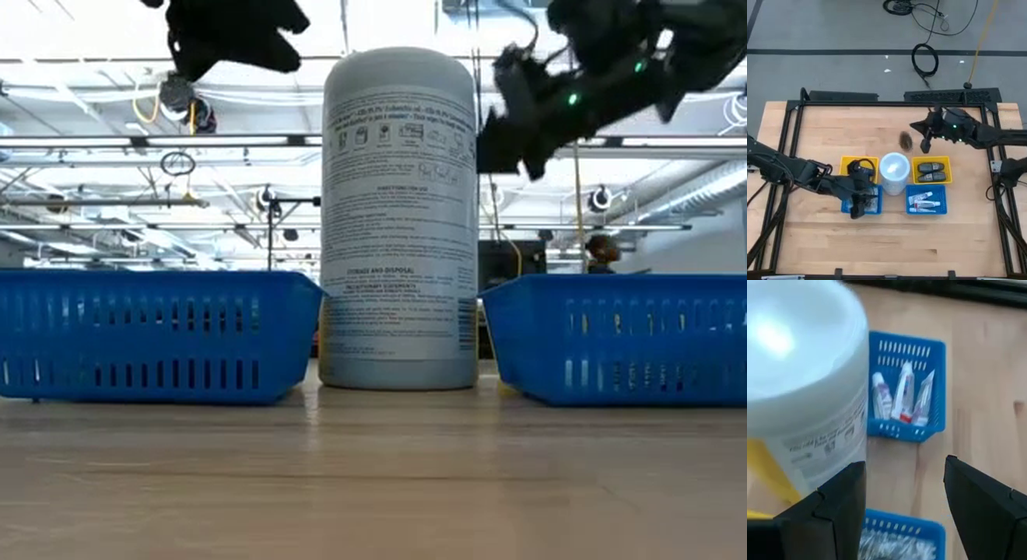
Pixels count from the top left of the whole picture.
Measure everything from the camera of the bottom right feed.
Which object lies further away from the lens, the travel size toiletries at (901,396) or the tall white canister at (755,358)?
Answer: That's the travel size toiletries.
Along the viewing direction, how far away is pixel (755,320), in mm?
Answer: It's 125 millimetres away.
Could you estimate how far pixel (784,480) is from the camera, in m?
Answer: Roughly 0.168 metres.
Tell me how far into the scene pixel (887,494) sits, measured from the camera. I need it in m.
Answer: It's roughly 0.293 metres from the lens.
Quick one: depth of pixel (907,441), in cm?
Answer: 33.2 centimetres from the camera.
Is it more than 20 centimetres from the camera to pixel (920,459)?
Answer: Yes
